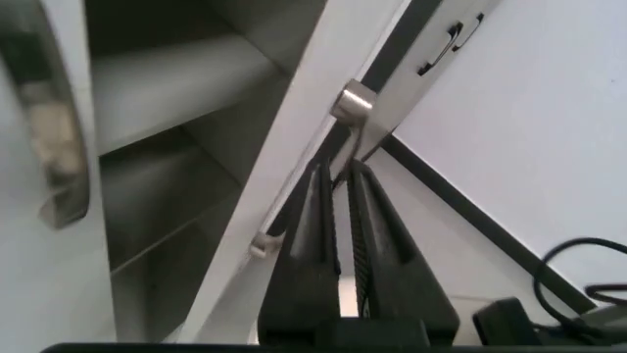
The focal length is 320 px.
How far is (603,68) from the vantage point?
25.97 inches

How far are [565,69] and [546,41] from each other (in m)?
0.075

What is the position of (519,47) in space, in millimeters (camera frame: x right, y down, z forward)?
(479, -304, 719)

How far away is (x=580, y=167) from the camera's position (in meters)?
0.770

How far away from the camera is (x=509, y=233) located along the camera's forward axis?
95.1 cm

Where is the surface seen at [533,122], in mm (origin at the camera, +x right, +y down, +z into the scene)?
(551, -145, 778)

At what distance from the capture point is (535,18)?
0.679m

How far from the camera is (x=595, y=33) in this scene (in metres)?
0.641

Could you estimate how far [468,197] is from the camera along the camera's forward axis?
0.973 meters

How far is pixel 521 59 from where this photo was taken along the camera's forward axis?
727mm

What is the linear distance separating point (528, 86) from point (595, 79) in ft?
0.392

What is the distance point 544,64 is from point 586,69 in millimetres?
78

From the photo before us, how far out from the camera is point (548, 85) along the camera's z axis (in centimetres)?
72.5

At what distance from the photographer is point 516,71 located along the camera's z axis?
0.744 m

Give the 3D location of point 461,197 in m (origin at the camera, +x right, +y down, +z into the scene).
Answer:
(0.468, 0.052, 0.980)

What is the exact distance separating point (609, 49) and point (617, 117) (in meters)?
0.153
